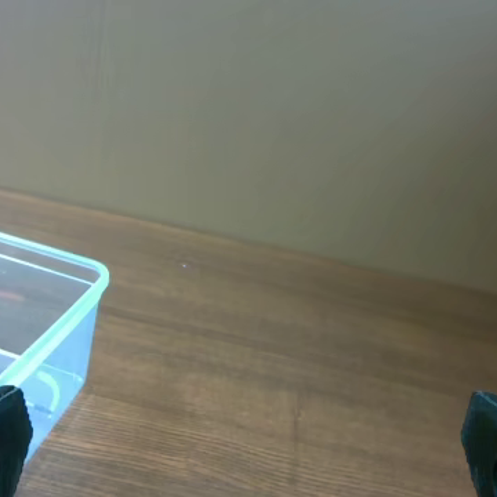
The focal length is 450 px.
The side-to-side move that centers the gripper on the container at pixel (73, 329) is 0.101 metres left.
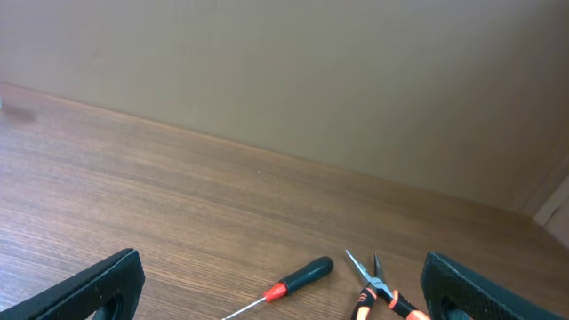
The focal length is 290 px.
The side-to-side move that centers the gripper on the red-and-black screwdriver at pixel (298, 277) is 0.017 metres right.
